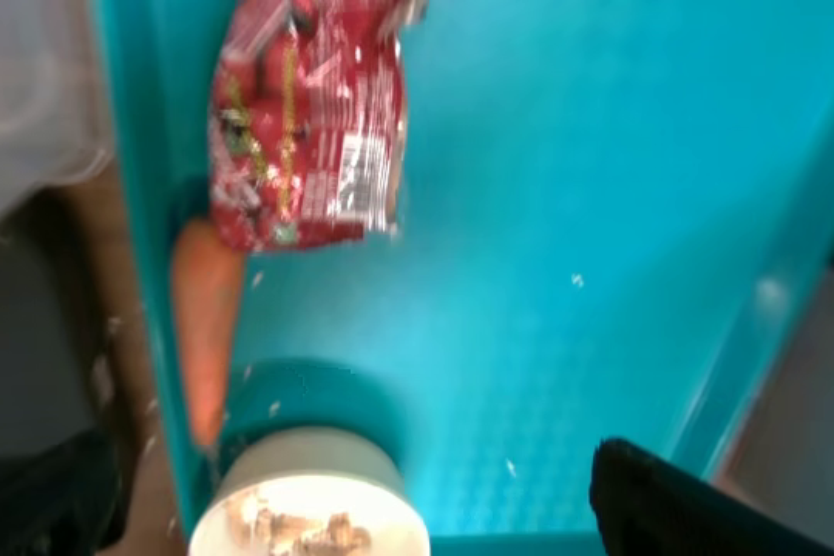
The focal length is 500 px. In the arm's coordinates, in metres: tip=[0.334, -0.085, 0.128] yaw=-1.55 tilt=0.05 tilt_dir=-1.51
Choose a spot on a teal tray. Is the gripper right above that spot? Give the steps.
Teal tray: pixel (566, 315)
Where the gripper would land: (339, 239)
Error right in the image ~ 0.111 m
Error up in the image ~ -0.051 m
Image right, in the arm's axes = (cos(yaw), sin(yaw)) = (cos(-1.55), sin(-1.55)) = (0.021, -1.000)
Image up, in the arm's axes = (-sin(yaw), cos(yaw)) = (1.000, 0.021)
Move = error right * image right + error up * image up = 0.111 * (0.021, -1.000) + (-0.051) * (1.000, 0.021) = (-0.049, -0.112) m
New position = tip + move = (0.334, -0.085) + (-0.049, -0.112) = (0.285, -0.197) m
Distance to move = sqrt((-0.049)**2 + (-0.112)**2) = 0.122 m
Lined up (within 0.02 m)? 0.122 >= 0.02, so no
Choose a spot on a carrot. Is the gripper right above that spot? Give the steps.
Carrot: pixel (209, 263)
Where the gripper would land: (339, 239)
Error right in the image ~ -0.051 m
Error up in the image ~ -0.009 m
Image right, in the arm's axes = (cos(yaw), sin(yaw)) = (cos(-1.55), sin(-1.55)) = (0.021, -1.000)
Image up, in the arm's axes = (-sin(yaw), cos(yaw)) = (1.000, 0.021)
Move = error right * image right + error up * image up = -0.051 * (0.021, -1.000) + (-0.009) * (1.000, 0.021) = (-0.010, 0.051) m
New position = tip + move = (0.334, -0.085) + (-0.010, 0.051) = (0.324, -0.034) m
Distance to move = sqrt((-0.010)**2 + 0.051**2) = 0.052 m
Lined up (within 0.02 m)? 0.052 >= 0.02, so no
